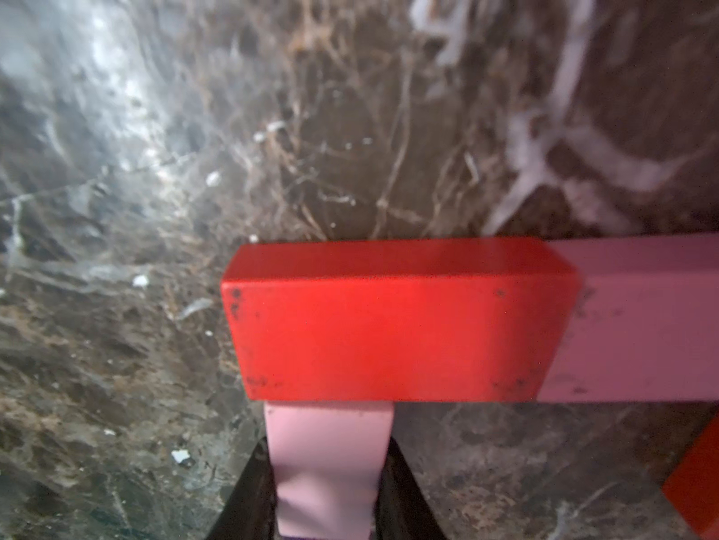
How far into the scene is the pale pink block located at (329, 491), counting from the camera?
8.1 centimeters.
